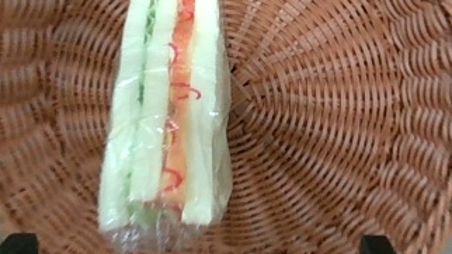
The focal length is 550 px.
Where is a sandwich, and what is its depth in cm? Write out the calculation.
Pixel: (167, 111)
Opposite edges: (111, 106), (229, 106)
Size in the image = 229 - 111 = 118 px
True size ~ 5.7 cm
Distance = focal length * true size / size in the image = 550 * 5.7 / 118 = 26.6 cm
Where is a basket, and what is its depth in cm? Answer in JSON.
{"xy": [381, 6], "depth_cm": 31.8}
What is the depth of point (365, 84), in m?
0.324
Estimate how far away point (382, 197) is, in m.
0.324
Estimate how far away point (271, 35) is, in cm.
32.2
